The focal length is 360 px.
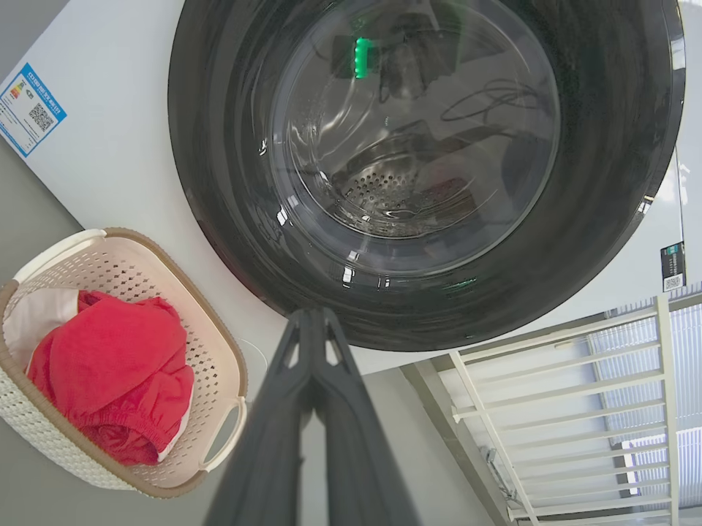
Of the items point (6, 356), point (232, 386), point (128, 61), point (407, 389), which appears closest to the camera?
point (6, 356)

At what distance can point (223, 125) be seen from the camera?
0.33 metres

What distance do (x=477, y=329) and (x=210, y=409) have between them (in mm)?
342

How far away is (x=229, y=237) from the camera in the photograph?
38.4 centimetres

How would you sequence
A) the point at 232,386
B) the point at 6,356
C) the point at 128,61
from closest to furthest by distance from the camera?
1. the point at 6,356
2. the point at 128,61
3. the point at 232,386

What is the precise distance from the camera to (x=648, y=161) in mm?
307

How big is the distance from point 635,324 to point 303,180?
4.894 ft

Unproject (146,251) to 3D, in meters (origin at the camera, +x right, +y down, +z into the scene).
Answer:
(-0.244, -0.013, 0.405)

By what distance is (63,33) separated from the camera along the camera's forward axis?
313 millimetres

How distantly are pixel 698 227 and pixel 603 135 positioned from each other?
170 mm

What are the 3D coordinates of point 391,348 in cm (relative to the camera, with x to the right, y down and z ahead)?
(4.8, 10.3, 43.7)

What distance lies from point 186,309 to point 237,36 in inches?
12.71

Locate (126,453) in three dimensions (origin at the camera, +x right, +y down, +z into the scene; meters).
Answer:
(-0.230, 0.197, 0.347)

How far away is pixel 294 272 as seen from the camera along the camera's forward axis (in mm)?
406

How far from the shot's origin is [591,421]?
1.62 meters

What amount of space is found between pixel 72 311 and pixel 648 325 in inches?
67.51

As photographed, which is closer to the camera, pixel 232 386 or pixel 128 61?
pixel 128 61

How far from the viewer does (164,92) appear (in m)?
0.34

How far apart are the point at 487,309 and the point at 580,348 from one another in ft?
4.27

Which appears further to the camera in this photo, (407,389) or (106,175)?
(407,389)

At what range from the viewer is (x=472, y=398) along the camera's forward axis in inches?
62.49

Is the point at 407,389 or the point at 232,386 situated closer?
the point at 232,386

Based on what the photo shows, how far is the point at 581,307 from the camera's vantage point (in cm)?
44.0
